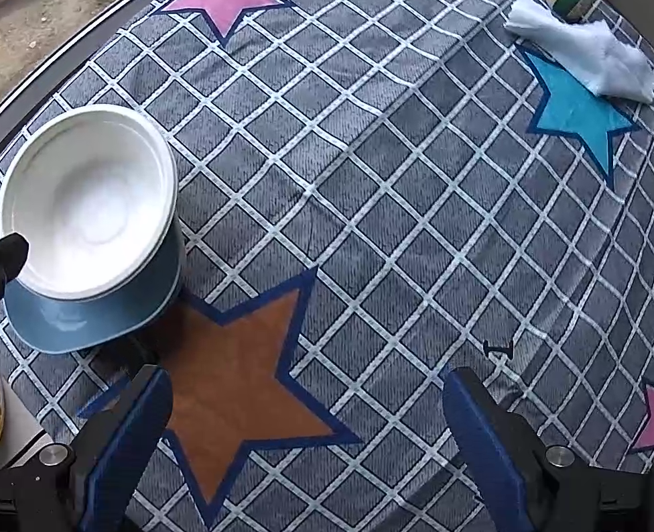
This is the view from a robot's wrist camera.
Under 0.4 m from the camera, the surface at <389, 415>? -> Yes
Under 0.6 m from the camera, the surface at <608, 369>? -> Yes
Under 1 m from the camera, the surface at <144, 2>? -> Yes
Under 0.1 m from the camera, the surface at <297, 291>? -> No
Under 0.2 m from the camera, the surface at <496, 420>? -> Yes
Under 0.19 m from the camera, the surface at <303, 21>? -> No
